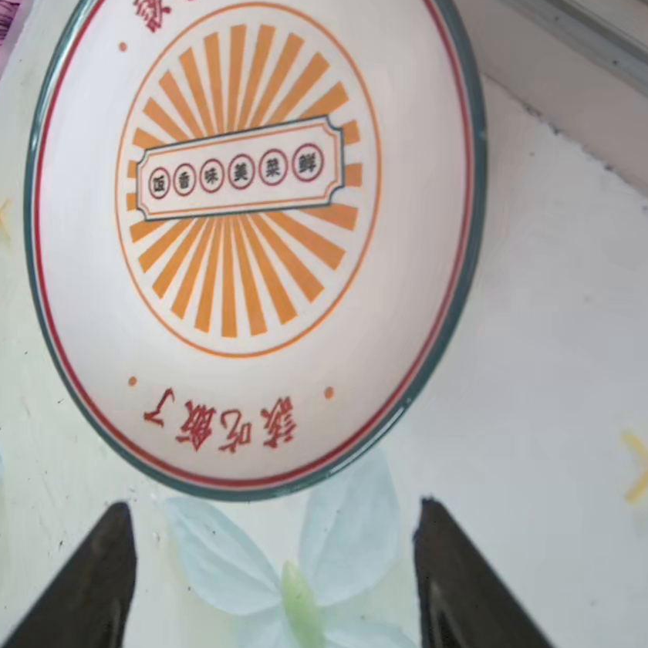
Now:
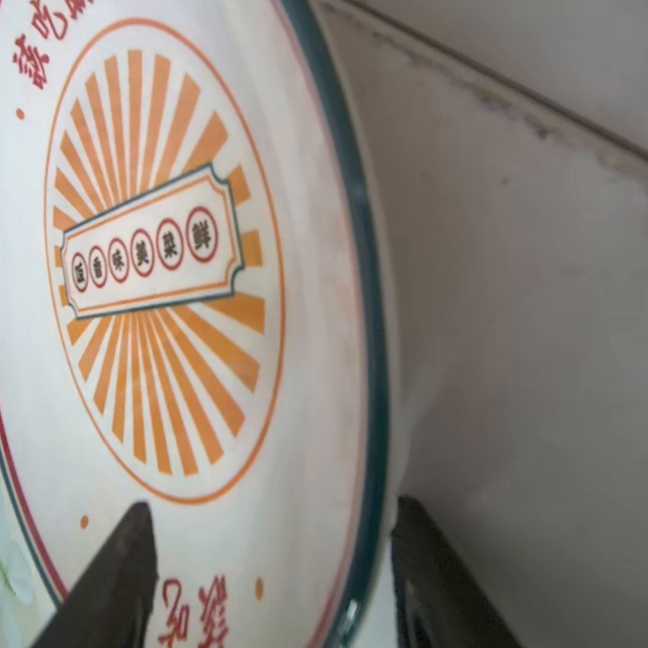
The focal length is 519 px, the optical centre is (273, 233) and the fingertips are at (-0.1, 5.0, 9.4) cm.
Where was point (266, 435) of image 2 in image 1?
[342, 298]
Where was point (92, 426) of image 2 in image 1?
[146, 308]
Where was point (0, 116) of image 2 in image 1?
[101, 43]
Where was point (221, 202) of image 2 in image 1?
[331, 142]
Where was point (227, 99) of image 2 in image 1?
[354, 75]
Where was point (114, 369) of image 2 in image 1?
[186, 259]
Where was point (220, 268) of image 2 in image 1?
[321, 186]
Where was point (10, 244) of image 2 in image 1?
[81, 152]
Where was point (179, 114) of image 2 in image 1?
[303, 78]
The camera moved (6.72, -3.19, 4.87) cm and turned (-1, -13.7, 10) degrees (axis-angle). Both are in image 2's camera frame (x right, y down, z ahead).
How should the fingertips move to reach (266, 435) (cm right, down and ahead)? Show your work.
Match in image 1: (342, 298)
Lens distortion: small
Corrected for the turn = (342, 298) rotated by (1, 13.7, -10) degrees = (485, 268)
Parallax in x = 485 − 266 = 219 px
Pixels from centre = 485 − 273 = 212 px
Depth = (focal length × move right − pixels from centre × move ahead) / parallax = (519 × 6.72 − 212 × 4.87) / 219 = (3487.68 − 1032.44) / 219 = 2455.24 / 219 = 11.2 cm
Right of the camera ≈ -0.1 cm
Down from the camera ≈ 4.1 cm
From the fingertips = (right, down, depth) − fingertips = (-0.1, 4.1, 11.2) − (-0.1, 5.0, 9.4) = (0.0, -0.9, 1.8) cm
Between the fingers? no
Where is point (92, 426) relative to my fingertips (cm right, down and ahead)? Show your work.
Match in image 1: (146, 308)
Lens distortion: small
Corrected for the turn = (146, 308) rotated by (1, 13.7, -10) degrees = (286, 307)
Parallax in x = 286 − 92 = 194 px
Pixels from centre = 286 − 273 = 13 px
Depth = (focal length × move right − pixels from centre × move ahead) / parallax = (519 × 6.72 − 13 × 4.87) / 194 = (3487.68 − 63.31) / 194 = 3424.37 / 194 = 17.7 cm
Right of the camera ≈ -6.1 cm
Down from the camera ≈ 6.1 cm
From the fingertips = (right, down, depth) − fingertips = (-6.1, 6.1, 17.7) − (-0.1, 5.0, 9.4) = (-6.0, 1.1, 8.3) cm
Between the fingers? no
